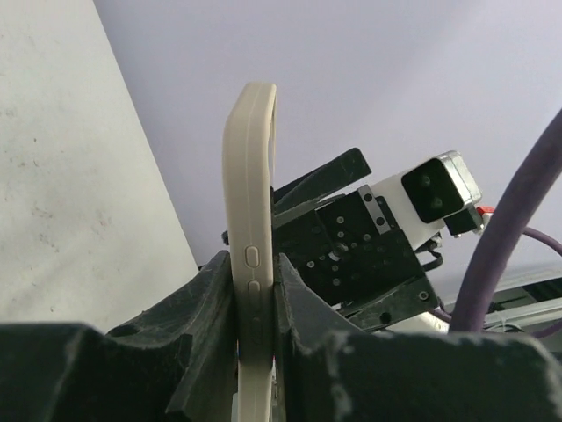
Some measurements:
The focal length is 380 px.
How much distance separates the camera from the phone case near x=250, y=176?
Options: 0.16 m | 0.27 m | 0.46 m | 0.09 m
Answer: 0.09 m
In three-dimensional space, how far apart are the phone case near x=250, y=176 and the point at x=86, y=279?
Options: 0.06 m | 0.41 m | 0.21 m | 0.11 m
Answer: 0.41 m
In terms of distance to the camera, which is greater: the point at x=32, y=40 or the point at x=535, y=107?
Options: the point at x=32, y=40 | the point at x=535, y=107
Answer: the point at x=535, y=107
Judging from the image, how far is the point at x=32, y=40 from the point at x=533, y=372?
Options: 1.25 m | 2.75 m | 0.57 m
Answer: 0.57 m
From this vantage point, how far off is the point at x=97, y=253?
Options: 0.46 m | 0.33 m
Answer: 0.46 m
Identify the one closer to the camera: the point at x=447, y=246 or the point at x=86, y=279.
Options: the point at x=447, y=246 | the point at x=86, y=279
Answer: the point at x=86, y=279
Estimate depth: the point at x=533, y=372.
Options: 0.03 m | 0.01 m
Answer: 0.03 m
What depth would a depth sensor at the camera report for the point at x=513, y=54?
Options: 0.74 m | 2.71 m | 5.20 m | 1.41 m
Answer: 0.74 m
